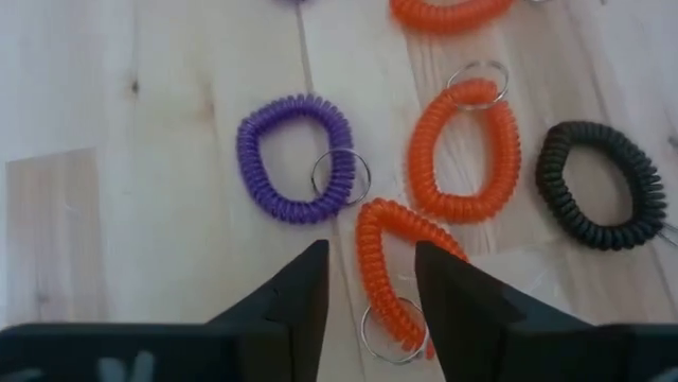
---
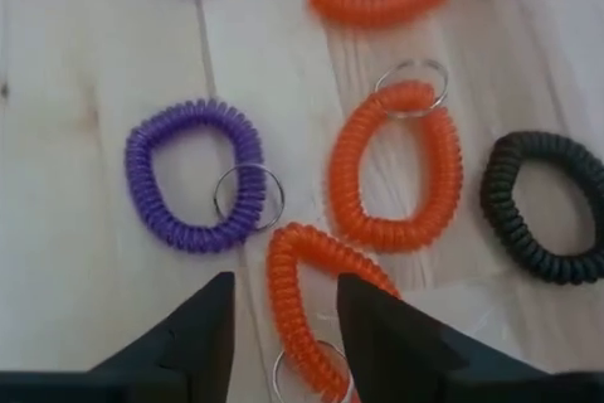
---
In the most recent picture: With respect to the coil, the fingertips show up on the left side of the frame.
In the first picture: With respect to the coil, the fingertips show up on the left side of the frame.
